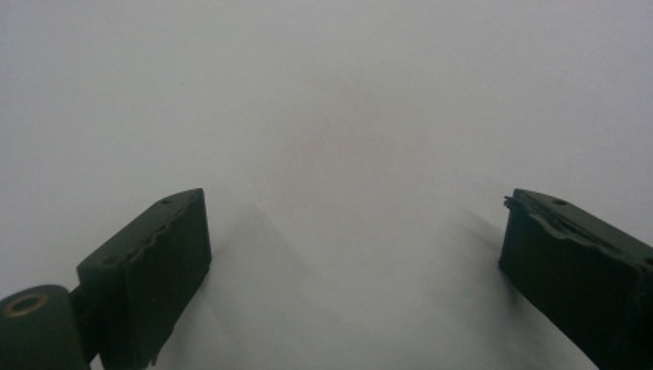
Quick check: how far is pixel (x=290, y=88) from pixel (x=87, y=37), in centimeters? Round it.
Looks like 9 centimeters.
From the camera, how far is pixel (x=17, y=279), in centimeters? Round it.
It's about 9 centimeters away.
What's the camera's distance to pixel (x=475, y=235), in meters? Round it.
0.10 meters.
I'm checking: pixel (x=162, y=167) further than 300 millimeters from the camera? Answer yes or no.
No
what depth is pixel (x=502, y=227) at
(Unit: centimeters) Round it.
About 10 centimeters from the camera.
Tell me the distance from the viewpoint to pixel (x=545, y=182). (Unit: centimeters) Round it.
Somewhere near 11 centimeters.
